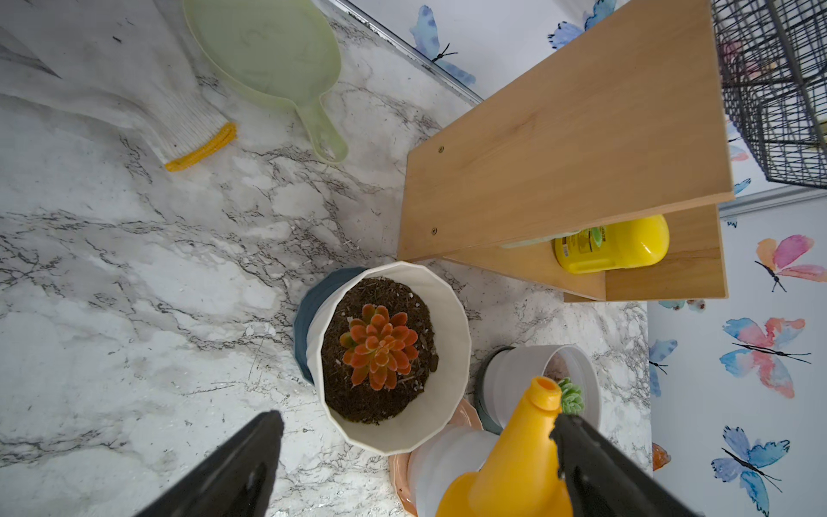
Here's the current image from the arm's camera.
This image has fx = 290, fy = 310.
Compute the lateral displacement of the succulent at 380,351 from the center of the fingertips. -> I'd say 1.2 inches to the left.
Which side would I find the cream ribbed pot at 450,367 on relative to my fingers, left or right? -> Right, no doubt.
What direction, left or right, puts the gripper in line with the pale green rosette at 572,397? -> Right.
how much further forward from the jaw tips to the succulent at 380,351 -> 4.7 inches more.
